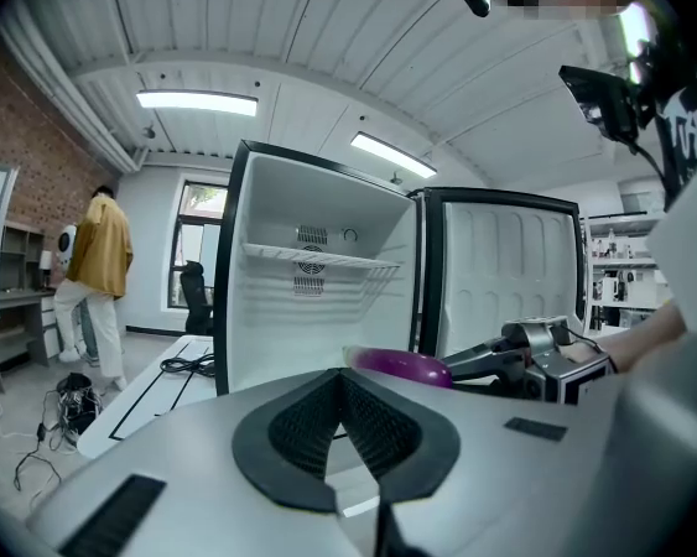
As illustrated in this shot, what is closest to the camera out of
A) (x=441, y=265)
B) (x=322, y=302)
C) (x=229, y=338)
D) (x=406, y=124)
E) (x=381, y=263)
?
(x=229, y=338)

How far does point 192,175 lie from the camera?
7.431ft

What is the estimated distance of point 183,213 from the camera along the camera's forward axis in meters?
2.45

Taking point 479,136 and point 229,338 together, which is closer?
point 229,338

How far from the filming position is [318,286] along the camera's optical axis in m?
0.54

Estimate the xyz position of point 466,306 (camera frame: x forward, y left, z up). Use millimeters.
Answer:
(369, -254, -59)

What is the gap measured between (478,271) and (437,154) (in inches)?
98.21

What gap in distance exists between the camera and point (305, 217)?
49.9 cm

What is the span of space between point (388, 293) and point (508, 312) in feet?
0.95

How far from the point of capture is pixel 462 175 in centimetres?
239.9

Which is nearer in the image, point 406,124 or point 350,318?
point 350,318

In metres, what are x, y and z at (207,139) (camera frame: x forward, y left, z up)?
(1.858, 1.960, 1.995)

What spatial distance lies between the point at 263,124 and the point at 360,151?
1350 millimetres

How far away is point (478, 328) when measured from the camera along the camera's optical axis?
0.36 meters

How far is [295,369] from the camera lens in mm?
372

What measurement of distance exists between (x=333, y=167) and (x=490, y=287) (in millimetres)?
412

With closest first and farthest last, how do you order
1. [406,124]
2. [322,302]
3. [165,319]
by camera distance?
[322,302] → [406,124] → [165,319]

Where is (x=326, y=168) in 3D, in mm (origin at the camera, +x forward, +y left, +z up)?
(327, 40, 211)

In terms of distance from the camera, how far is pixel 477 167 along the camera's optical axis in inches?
91.56

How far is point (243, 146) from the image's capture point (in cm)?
25.2

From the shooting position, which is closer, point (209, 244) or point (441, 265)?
point (441, 265)

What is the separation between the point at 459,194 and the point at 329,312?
1.521 ft

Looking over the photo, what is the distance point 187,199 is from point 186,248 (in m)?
0.88
